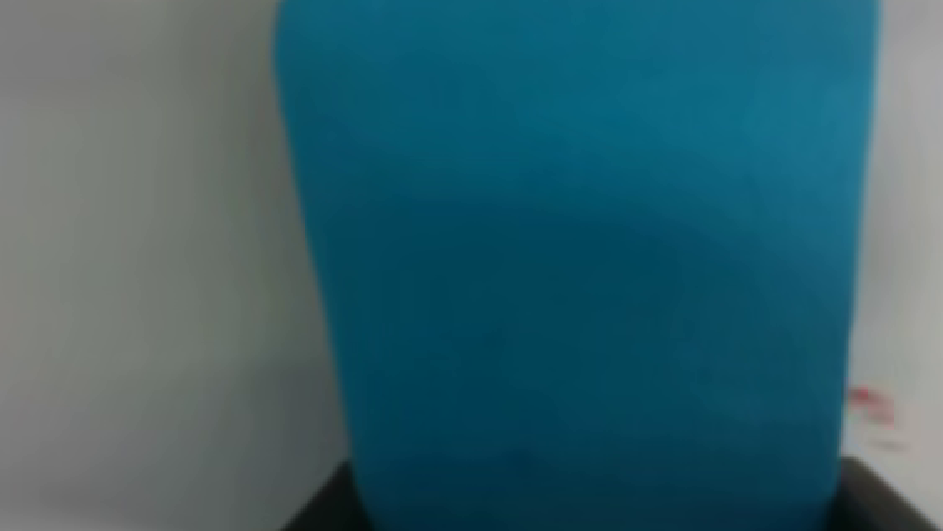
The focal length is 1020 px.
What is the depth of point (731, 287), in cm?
9.4
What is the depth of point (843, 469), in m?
0.104
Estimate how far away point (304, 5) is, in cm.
8.5
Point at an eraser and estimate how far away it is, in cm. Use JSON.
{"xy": [578, 299], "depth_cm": 9.4}
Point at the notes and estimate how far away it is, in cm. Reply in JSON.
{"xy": [870, 402], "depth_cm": 11.5}
